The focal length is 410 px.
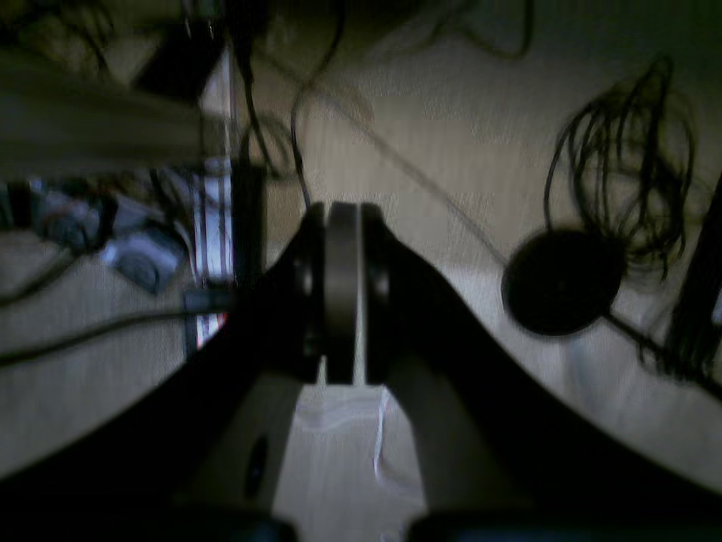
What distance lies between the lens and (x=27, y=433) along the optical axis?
2.406 feet

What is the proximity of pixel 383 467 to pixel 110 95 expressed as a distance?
2.642 feet

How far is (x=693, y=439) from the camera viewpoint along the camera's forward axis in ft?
2.948

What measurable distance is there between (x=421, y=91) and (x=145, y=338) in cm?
61.2

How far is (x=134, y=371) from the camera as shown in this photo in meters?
0.718

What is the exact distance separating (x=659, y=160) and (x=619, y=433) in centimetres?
55.4

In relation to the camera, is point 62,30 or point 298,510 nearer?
point 62,30

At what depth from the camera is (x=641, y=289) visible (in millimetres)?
775

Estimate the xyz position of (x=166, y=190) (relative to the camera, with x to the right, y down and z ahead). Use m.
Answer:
(-0.301, -0.124, 0.628)

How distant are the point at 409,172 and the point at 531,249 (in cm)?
25.3

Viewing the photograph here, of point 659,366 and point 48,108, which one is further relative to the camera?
point 659,366

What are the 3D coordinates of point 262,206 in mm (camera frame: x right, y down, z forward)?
(-151, -98, 628)

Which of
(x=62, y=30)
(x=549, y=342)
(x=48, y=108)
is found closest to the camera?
(x=48, y=108)

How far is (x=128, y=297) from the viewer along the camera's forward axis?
2.238 feet

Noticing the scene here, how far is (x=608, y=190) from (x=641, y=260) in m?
0.154

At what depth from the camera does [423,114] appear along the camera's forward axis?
0.642m

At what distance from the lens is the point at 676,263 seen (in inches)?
30.15

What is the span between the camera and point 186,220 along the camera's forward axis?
2.113 feet

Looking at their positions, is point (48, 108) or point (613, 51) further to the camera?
point (613, 51)

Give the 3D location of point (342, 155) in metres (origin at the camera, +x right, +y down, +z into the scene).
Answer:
(-0.030, -0.181, 0.647)

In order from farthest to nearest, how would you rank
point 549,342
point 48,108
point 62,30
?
point 549,342
point 62,30
point 48,108

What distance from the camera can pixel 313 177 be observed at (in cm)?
65.2
